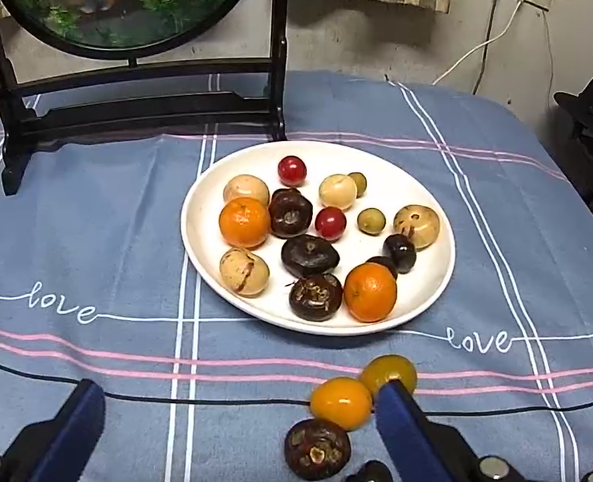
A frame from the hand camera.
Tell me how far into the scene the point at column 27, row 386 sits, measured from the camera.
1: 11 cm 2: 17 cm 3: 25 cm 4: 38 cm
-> 3: 25 cm
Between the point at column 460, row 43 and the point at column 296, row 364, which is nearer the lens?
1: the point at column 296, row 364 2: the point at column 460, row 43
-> 1: the point at column 296, row 364
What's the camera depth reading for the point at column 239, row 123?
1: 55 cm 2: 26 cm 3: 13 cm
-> 1: 55 cm
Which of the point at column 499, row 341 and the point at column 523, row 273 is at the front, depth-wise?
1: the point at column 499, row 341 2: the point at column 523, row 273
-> 1: the point at column 499, row 341
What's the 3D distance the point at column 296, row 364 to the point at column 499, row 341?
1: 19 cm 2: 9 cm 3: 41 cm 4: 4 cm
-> 1: 19 cm
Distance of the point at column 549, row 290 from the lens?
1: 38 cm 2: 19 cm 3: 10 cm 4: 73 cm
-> 1: 38 cm
